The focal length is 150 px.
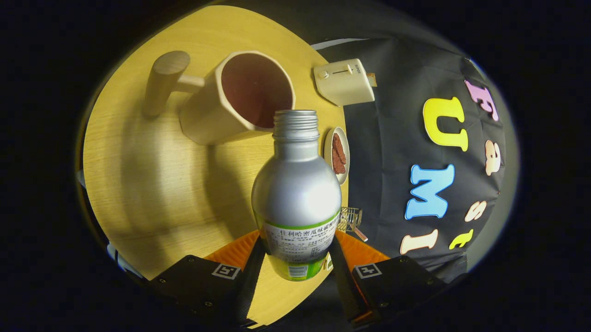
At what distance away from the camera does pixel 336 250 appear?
0.109 metres

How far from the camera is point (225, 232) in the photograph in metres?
0.198

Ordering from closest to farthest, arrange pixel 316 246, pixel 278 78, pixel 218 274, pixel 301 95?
pixel 218 274
pixel 316 246
pixel 278 78
pixel 301 95

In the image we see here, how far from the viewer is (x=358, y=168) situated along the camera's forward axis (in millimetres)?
730

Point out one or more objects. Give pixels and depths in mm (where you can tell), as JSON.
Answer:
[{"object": "cream toaster-like box", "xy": [344, 82], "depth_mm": 354}, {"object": "small plate", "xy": [337, 154], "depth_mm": 483}, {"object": "silver bottle", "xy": [296, 184], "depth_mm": 81}, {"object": "thick wooden handle", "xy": [164, 81]}, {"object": "little wire basket", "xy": [351, 219]}, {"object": "beige cup", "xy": [240, 99], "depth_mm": 153}]

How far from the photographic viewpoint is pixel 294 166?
0.275ft

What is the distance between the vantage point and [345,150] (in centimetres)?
55.2

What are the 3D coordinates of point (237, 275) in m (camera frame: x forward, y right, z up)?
(0.063, -0.036, -0.070)

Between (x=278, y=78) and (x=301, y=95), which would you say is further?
(x=301, y=95)

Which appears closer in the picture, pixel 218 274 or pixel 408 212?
pixel 218 274

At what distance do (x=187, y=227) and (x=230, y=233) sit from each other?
0.073 metres

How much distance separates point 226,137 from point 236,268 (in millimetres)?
130

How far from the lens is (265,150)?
0.868 ft

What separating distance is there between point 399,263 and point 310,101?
1.460 ft

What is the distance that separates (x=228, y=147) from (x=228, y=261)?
177mm

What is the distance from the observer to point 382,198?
683 mm

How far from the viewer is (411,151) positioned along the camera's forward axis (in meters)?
0.574

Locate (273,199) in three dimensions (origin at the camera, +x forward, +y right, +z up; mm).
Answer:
(82, -14, -18)
